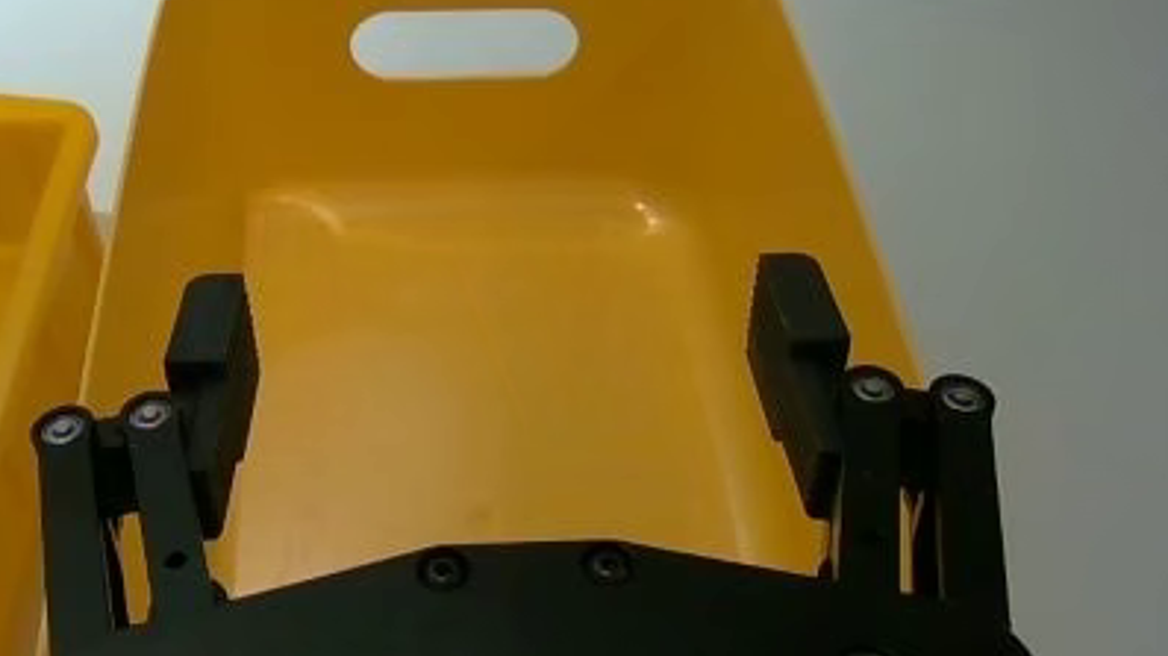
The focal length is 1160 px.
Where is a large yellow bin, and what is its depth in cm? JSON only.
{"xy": [454, 248], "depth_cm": 45.0}
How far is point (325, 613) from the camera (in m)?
0.12
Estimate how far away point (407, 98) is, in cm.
43.6
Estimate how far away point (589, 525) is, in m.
0.38
